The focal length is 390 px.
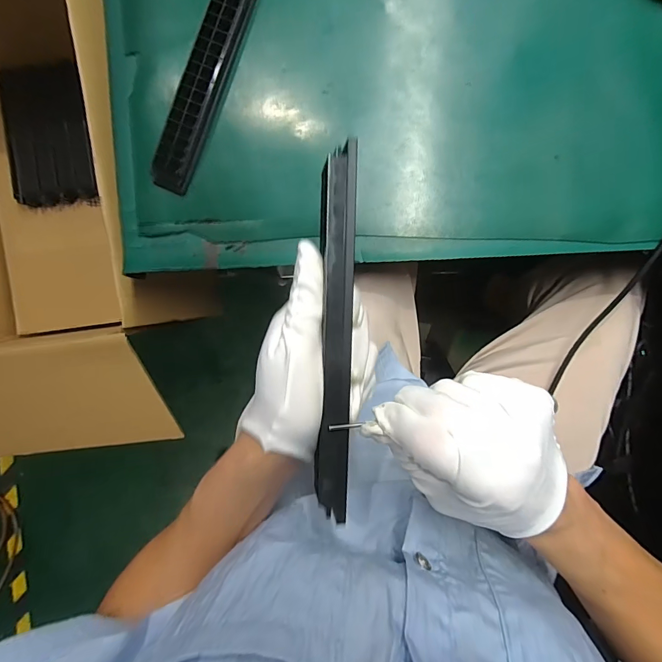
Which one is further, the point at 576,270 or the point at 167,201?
the point at 576,270

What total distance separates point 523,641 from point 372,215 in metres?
0.368

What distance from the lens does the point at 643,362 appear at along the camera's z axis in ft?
2.754

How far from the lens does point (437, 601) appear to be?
8.19 inches

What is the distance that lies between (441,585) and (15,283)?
2.995 ft

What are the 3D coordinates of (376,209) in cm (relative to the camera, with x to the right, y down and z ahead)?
(5.2, -13.1, 42.5)

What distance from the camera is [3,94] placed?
2.389 feet

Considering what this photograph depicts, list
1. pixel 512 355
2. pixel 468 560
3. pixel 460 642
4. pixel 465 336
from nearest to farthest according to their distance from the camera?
1. pixel 460 642
2. pixel 468 560
3. pixel 512 355
4. pixel 465 336

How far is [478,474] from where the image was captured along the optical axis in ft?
0.618

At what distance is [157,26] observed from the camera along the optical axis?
0.389 metres

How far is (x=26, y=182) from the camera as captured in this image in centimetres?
74.1

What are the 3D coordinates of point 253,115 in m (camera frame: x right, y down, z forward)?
(-0.075, -0.214, 0.395)

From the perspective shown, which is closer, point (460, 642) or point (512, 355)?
point (460, 642)

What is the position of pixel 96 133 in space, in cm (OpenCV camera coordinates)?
(-27.0, -22.7, 46.6)

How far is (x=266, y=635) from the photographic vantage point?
168 millimetres

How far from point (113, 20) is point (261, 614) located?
514 millimetres

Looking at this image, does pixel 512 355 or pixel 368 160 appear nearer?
pixel 368 160

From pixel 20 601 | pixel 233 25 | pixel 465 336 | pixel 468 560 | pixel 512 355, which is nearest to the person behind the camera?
pixel 468 560

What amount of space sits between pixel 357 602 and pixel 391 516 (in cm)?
11.8

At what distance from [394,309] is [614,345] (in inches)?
9.78

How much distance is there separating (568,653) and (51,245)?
0.980 meters

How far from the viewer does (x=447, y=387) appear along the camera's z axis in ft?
0.727

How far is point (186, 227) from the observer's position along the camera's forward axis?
40.1 centimetres
